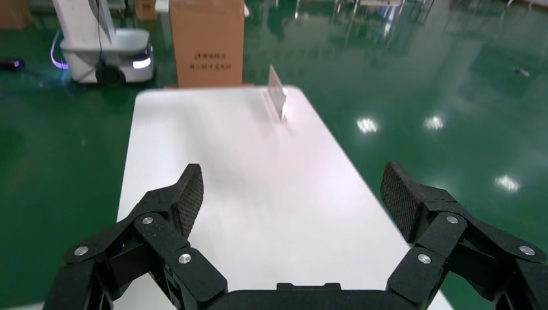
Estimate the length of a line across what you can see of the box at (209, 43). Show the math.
True size ≈ 36.0 cm
Edge pixels: (173, 43), (243, 43)
Size in the image = 243 - 173 = 70 px
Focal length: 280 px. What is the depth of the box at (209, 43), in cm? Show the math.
Distance from the camera = focal length · true size / size in the image = 280 · 36.0 / 70 = 144.0 cm
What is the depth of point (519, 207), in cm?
139.2
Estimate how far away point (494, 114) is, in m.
2.052
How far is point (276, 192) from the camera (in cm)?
64.7
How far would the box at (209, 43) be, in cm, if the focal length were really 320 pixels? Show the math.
Distance from the camera = focal length · true size / size in the image = 320 · 36.0 / 70 = 164.6 cm
